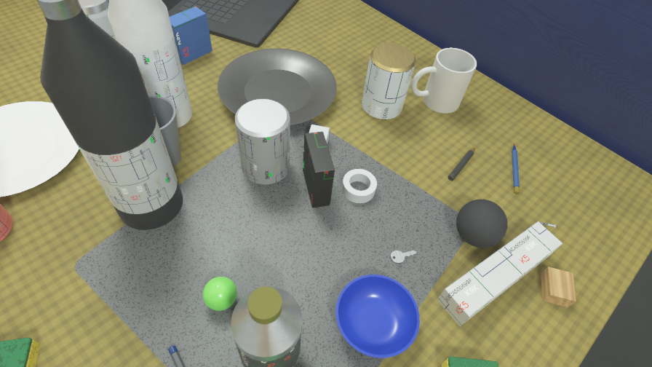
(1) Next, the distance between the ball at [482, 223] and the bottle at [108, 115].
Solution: Approx. 0.454 m
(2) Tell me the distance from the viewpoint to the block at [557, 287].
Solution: Approx. 0.542 m
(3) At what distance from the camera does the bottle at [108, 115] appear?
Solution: Approx. 0.409 m
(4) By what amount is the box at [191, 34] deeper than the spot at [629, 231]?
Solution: Approx. 0.131 m
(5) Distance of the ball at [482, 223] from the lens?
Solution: Approx. 0.545 m
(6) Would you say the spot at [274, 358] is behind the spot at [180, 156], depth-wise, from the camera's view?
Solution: Nope
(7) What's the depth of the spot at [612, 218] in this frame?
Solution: Approx. 0.642 m
